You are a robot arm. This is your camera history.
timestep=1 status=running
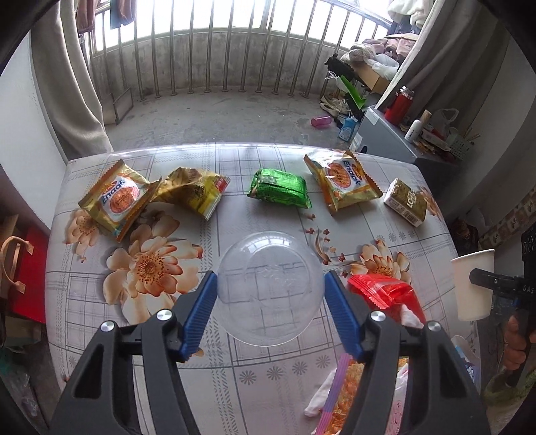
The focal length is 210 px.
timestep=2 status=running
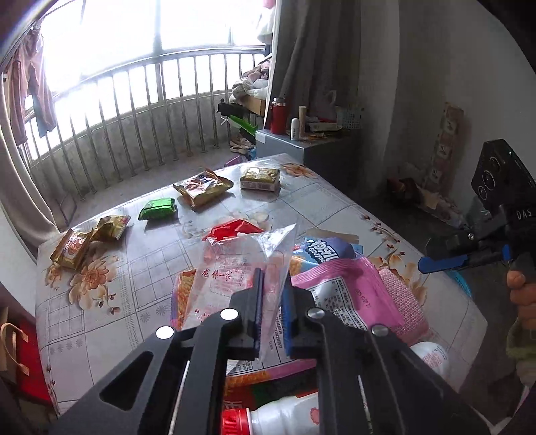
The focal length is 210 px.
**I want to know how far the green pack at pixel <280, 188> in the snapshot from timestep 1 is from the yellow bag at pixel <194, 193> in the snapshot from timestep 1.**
about 9.8 cm

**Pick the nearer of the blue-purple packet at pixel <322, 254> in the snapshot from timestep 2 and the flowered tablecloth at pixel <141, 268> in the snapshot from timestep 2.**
the blue-purple packet

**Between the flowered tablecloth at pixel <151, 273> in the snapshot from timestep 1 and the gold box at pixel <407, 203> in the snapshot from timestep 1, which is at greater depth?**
the gold box

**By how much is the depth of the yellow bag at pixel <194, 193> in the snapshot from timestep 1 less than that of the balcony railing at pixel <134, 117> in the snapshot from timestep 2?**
109.4 cm

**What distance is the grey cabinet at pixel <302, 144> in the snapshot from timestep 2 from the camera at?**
about 83.4 cm

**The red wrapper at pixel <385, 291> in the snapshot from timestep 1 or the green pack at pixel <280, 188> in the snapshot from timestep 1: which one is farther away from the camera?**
the green pack

